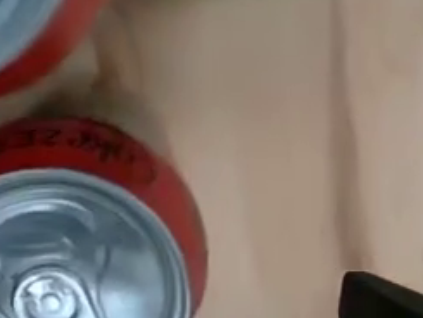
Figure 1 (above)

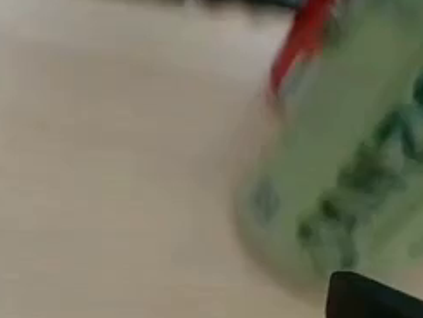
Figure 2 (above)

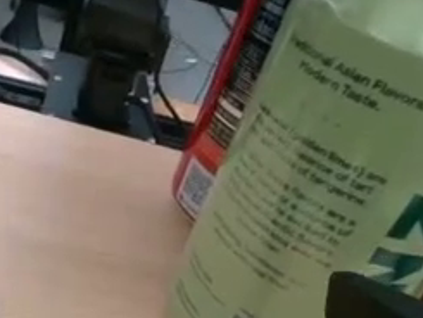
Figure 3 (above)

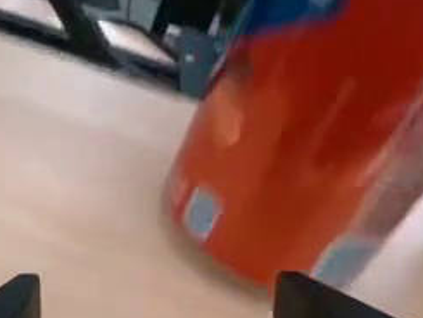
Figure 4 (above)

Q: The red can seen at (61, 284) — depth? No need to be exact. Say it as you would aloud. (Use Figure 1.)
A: ten centimetres
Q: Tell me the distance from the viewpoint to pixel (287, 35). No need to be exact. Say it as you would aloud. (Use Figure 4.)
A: thirteen centimetres
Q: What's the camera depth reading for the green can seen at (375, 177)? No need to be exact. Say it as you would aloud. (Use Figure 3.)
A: fourteen centimetres
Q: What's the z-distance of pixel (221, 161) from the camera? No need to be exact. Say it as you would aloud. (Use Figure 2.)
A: twenty-four centimetres
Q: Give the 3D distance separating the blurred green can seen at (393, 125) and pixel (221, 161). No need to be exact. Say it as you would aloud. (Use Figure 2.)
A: ten centimetres
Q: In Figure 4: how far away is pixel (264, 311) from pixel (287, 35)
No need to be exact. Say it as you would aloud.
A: eight centimetres
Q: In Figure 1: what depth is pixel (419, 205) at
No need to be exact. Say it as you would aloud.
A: twenty-five centimetres
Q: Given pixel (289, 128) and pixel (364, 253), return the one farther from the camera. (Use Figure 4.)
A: pixel (364, 253)
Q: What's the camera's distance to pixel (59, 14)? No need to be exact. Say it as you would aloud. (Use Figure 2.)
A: twenty-seven centimetres
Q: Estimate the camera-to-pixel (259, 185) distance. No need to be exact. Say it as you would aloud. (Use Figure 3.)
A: fifteen centimetres
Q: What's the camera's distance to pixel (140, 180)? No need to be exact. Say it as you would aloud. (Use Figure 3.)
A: twenty-seven centimetres
